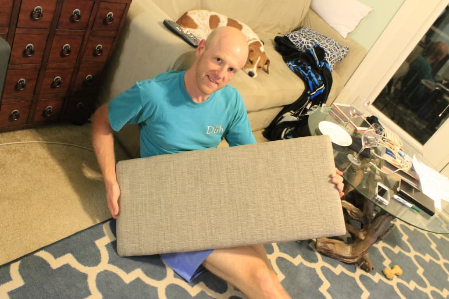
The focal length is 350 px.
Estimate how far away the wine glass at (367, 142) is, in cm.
193.9
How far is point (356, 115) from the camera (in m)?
2.352
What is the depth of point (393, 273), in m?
2.055
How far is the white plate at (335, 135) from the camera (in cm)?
211.1
